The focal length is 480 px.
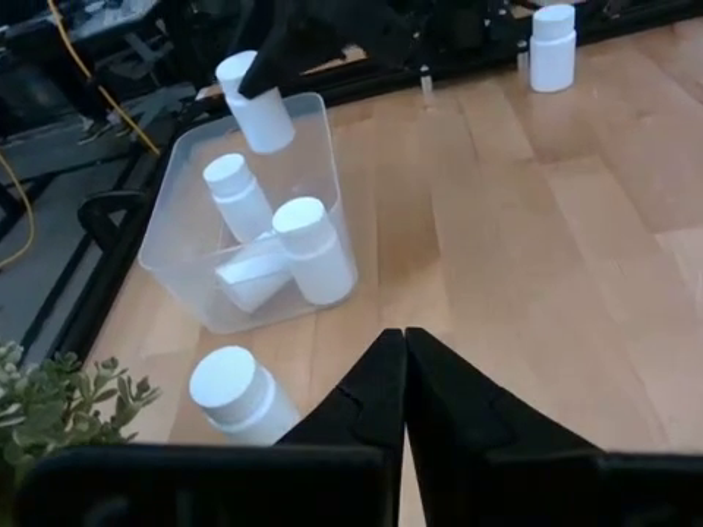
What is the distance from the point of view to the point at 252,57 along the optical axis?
0.354m

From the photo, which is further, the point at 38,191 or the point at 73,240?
the point at 38,191

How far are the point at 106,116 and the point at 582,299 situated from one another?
2292mm

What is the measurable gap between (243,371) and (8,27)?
228.0cm

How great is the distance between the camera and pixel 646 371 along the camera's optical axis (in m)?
0.253

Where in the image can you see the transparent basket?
(188, 242)

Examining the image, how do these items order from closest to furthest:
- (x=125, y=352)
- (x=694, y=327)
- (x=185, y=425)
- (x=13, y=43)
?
(x=694, y=327) < (x=185, y=425) < (x=125, y=352) < (x=13, y=43)

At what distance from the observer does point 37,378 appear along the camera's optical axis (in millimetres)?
145

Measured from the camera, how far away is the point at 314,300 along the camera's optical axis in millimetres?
340

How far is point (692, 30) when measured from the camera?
0.488m

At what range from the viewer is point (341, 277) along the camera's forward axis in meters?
0.337

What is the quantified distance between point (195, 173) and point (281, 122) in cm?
12.3

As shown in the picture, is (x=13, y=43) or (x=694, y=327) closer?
(x=694, y=327)

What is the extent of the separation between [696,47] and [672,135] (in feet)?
0.504

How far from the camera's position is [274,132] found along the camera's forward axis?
34.4 centimetres

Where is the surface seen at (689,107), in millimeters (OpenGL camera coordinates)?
(285, 132, -402)

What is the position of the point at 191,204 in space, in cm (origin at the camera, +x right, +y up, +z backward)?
(-13.4, 5.0, -39.5)

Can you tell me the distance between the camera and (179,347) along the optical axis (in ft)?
1.172
